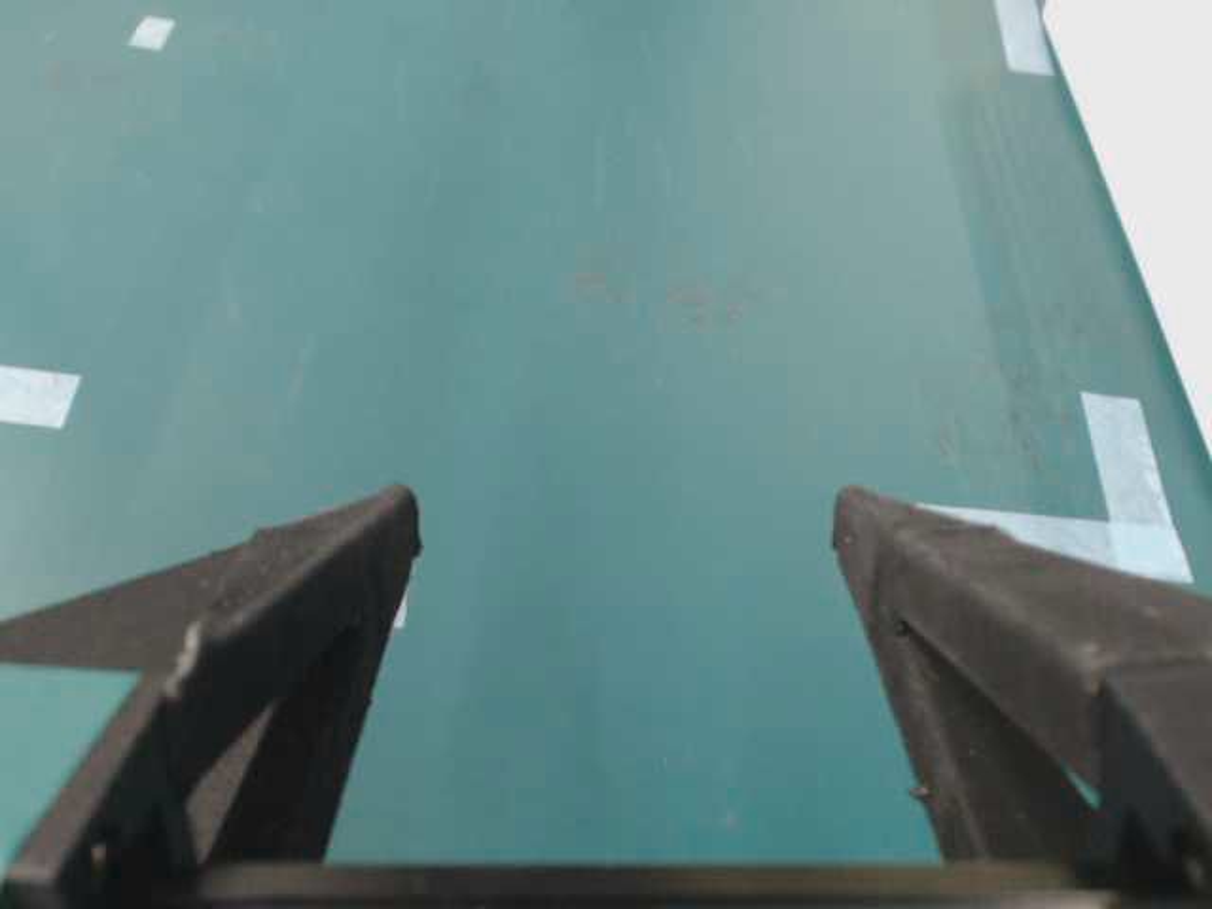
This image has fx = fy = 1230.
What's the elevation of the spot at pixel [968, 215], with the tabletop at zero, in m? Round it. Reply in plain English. Its height is 0.00 m.
